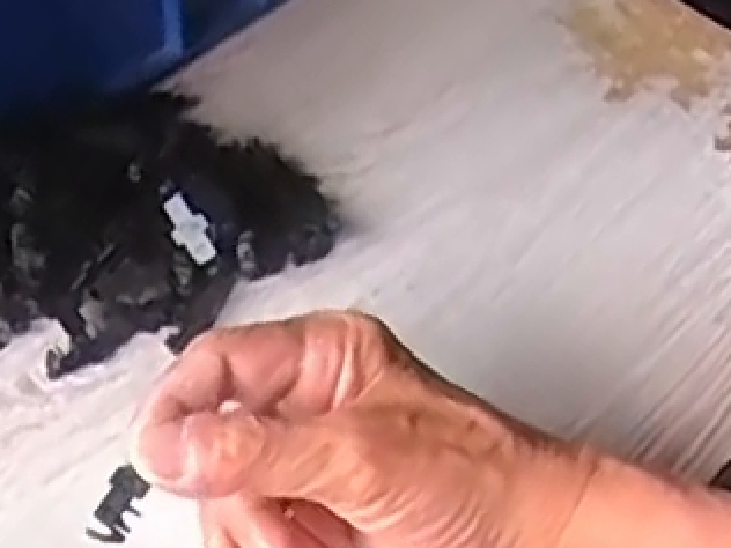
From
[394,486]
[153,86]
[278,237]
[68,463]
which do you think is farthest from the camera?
[153,86]

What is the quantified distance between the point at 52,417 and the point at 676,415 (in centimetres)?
22.7

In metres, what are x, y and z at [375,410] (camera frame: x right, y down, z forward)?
(0.003, 0.038, 0.362)

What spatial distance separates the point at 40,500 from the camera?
440mm

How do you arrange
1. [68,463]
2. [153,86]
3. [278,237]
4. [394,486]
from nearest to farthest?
1. [394,486]
2. [68,463]
3. [278,237]
4. [153,86]

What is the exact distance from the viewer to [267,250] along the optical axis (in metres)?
0.51

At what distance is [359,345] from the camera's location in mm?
383

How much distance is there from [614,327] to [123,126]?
0.20m

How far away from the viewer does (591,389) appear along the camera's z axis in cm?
48.1

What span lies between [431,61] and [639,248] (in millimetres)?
128

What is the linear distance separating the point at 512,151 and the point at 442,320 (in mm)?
93

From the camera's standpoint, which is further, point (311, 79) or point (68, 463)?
point (311, 79)

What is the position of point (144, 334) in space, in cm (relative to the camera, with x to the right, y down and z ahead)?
(-8.3, 2.3, 48.2)

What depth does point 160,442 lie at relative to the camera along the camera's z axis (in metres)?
0.35

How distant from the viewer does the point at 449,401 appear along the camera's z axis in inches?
14.56

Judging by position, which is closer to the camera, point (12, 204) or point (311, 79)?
point (12, 204)

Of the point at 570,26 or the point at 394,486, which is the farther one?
the point at 570,26

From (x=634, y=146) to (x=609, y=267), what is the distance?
2.58 inches

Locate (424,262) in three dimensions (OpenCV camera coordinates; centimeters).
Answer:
(2.3, -0.4, 51.4)

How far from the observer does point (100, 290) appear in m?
0.49

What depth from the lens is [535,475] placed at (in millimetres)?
363

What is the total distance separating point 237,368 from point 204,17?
23.7 centimetres

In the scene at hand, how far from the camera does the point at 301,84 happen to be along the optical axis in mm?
570
